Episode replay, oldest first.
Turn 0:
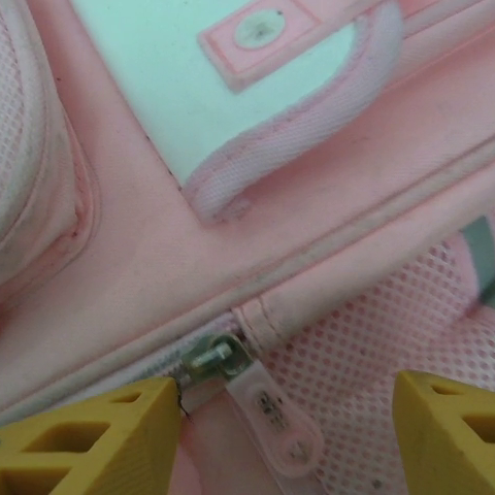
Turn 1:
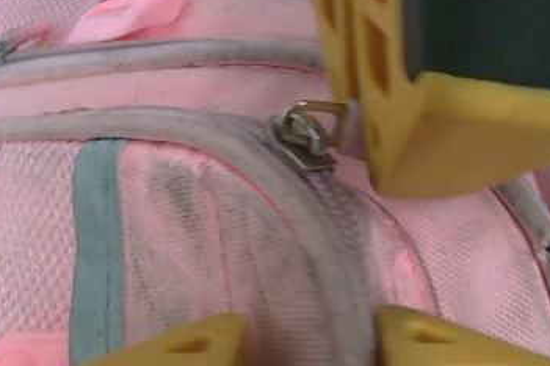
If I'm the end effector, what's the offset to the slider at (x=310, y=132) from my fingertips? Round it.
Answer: Estimate: 0 in right, 1 in up and 1 in forward.
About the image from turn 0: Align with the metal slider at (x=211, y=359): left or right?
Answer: The metal slider at (x=211, y=359)? left.
